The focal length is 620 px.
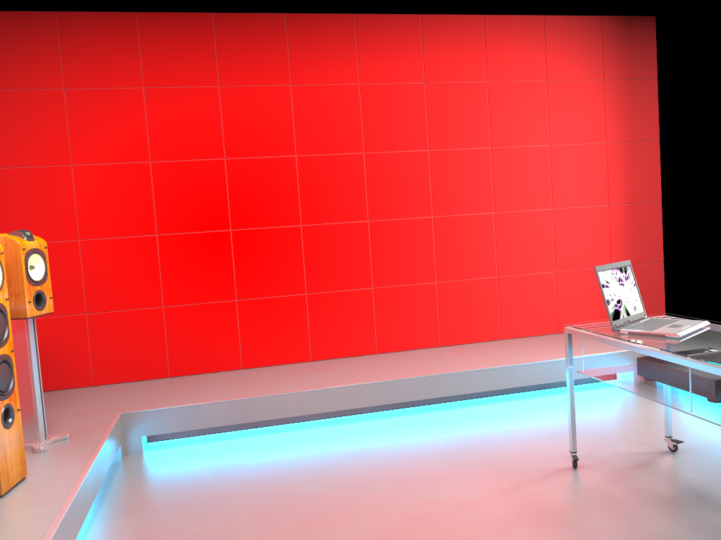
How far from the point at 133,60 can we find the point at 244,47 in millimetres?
749

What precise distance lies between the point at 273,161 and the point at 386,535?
9.15 feet

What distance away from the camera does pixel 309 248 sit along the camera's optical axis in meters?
4.53

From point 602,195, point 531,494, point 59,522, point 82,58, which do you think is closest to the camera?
point 59,522

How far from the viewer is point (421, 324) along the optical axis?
475 centimetres

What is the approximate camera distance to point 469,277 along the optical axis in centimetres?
481

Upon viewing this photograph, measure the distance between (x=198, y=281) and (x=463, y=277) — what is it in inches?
77.6

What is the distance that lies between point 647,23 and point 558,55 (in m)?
0.85

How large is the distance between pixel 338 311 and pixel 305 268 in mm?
402

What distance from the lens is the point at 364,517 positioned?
2614 millimetres

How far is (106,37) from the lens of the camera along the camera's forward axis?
4156 mm

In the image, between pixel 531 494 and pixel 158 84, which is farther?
pixel 158 84

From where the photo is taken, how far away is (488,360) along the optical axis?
13.9 ft

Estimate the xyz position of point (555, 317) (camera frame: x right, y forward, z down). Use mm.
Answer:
(1563, 4993, 380)

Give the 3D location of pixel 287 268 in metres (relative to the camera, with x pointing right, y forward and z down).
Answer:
(-0.53, 4.50, -0.01)

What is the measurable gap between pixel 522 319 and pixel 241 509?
114 inches

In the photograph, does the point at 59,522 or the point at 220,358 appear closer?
the point at 59,522

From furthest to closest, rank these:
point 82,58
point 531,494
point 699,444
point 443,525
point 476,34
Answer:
point 476,34
point 82,58
point 699,444
point 531,494
point 443,525

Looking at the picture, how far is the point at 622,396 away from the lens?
160 inches

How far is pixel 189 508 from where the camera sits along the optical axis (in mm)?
2811

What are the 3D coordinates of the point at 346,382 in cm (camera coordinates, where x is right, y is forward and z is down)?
(-9, 390, 70)

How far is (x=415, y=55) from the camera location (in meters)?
4.63

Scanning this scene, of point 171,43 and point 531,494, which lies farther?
point 171,43
